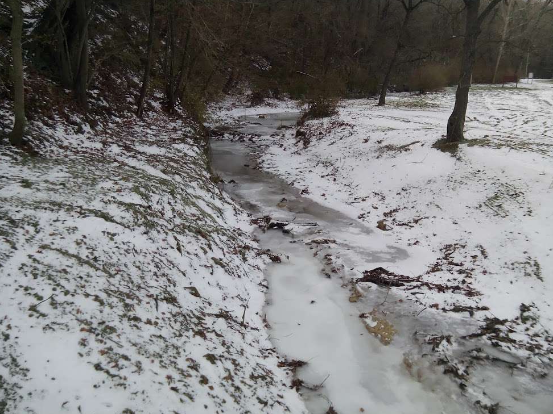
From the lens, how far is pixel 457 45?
110 feet

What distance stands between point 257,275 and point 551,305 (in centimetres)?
425

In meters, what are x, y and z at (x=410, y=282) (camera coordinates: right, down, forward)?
(2.21, 1.25, 5.67)

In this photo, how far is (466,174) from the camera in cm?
836

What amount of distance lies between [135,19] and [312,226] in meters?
15.1

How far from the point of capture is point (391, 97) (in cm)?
2916

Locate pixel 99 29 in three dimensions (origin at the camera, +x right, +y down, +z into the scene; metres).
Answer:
(-6.95, -6.99, 13.65)

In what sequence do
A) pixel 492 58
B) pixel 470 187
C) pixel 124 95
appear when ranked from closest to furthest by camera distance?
pixel 470 187, pixel 124 95, pixel 492 58

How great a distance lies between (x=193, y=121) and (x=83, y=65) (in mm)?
6813

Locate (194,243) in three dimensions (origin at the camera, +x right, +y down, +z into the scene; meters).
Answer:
(-1.24, 0.55, 5.21)

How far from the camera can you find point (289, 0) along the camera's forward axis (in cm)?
3661

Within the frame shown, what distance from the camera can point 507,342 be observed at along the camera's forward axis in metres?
4.28

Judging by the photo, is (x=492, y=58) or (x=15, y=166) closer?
(x=15, y=166)

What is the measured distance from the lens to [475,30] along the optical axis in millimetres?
8923

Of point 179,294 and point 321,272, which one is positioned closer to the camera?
point 179,294

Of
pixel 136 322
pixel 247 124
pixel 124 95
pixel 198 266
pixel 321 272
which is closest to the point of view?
pixel 136 322

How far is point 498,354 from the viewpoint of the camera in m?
4.15

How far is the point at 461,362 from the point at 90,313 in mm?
4038

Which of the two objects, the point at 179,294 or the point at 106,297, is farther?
the point at 179,294

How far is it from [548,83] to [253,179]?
130 ft

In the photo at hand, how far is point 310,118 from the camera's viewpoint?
58.9ft

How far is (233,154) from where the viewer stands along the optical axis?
49.1 ft

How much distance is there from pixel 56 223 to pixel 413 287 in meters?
5.05
